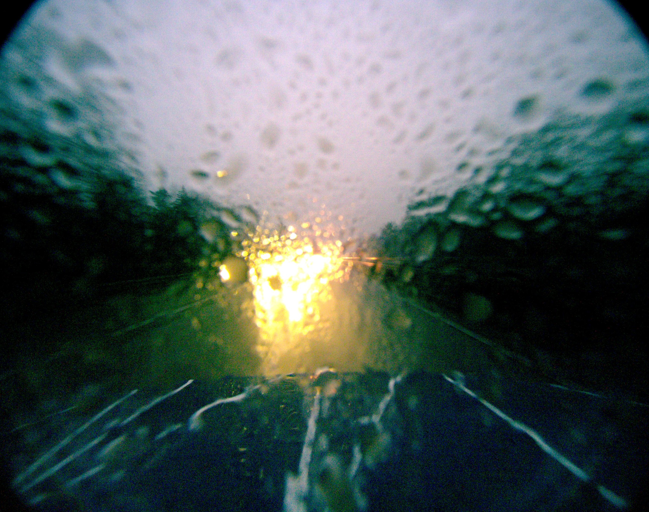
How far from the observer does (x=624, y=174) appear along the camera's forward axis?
22.6 meters

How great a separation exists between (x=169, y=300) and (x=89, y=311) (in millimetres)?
2406

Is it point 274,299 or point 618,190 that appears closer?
point 274,299

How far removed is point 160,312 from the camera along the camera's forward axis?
768 centimetres

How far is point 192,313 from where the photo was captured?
24.7ft

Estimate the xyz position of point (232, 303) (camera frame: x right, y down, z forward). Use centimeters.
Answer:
(-360, 174, 877)

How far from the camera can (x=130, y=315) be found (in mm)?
7294

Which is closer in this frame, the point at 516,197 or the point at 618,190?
the point at 618,190

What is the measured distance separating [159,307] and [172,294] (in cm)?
396

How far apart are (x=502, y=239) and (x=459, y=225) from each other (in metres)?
18.1

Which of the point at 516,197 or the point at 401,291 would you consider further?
the point at 516,197

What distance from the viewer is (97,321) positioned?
676 centimetres

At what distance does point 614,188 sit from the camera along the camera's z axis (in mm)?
25690

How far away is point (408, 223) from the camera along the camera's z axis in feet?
230

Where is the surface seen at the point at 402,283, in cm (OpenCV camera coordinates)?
(386, 123, 1139)

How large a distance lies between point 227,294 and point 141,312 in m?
3.80

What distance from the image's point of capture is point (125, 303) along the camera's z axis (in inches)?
378

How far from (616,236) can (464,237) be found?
2549 cm

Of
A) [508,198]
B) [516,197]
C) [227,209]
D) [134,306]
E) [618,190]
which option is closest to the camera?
[134,306]

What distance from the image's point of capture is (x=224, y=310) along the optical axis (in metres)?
7.67

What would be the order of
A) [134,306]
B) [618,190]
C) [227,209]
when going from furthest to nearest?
[227,209] > [618,190] > [134,306]

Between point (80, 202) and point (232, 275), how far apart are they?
18.8 metres

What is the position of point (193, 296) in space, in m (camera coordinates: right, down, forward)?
(-6.18, 1.78, 10.65)
